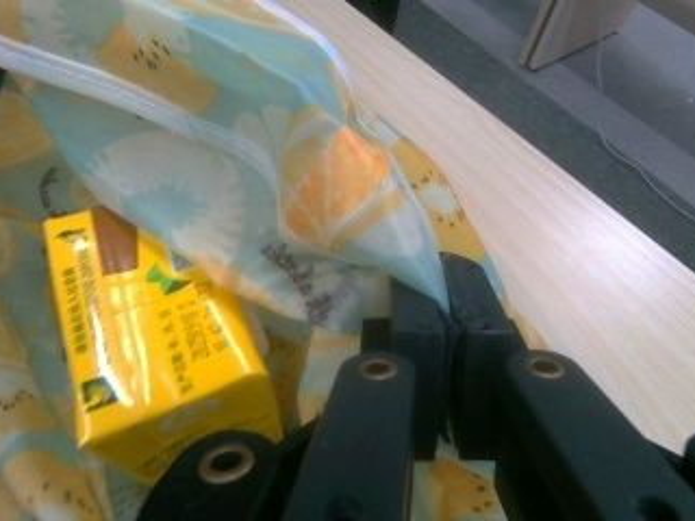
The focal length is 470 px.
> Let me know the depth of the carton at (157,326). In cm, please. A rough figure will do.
12
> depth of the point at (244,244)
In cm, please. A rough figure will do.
10
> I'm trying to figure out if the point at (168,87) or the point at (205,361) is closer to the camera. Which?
point at (168,87)
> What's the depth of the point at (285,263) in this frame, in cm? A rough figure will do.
10
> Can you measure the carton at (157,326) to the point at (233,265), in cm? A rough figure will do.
3
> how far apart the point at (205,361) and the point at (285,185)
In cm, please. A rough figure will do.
5
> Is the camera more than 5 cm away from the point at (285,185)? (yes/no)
yes
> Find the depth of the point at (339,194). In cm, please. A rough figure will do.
9
